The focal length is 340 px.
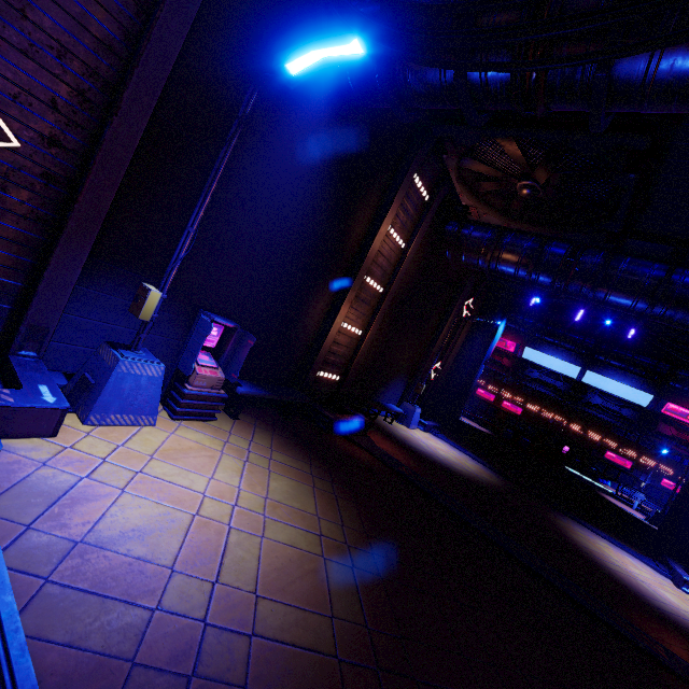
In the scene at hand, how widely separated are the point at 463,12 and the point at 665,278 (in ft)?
31.3

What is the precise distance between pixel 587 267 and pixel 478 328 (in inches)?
544

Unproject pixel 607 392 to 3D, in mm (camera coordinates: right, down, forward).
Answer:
(21716, 3952, 28422)

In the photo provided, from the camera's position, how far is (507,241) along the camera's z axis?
12594 millimetres

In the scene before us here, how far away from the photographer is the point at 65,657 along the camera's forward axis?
2.38 meters

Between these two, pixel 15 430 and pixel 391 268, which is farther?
pixel 391 268

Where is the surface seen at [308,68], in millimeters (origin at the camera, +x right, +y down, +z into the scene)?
(-512, -3917, 4887)

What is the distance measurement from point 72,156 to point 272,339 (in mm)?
5434

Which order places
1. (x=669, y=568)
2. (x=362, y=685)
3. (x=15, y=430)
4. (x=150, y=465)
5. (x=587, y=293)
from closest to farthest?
(x=362, y=685)
(x=15, y=430)
(x=150, y=465)
(x=587, y=293)
(x=669, y=568)

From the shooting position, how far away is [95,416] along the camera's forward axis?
196 inches

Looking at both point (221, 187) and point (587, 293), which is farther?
point (587, 293)

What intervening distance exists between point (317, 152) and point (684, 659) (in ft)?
42.2

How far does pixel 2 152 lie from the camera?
4.22 meters

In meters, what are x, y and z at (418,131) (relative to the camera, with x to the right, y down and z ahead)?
(2.17, -6.26, 10.14)

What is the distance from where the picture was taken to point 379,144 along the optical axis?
30.5 feet

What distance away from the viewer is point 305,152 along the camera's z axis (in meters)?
7.66

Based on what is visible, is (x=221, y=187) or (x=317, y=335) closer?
(x=221, y=187)

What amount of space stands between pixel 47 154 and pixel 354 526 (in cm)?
695

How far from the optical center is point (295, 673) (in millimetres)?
3000

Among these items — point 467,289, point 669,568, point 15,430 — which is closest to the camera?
point 15,430

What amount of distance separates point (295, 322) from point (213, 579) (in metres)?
6.81

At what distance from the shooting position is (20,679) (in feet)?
6.93

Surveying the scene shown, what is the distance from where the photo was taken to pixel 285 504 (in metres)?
5.38
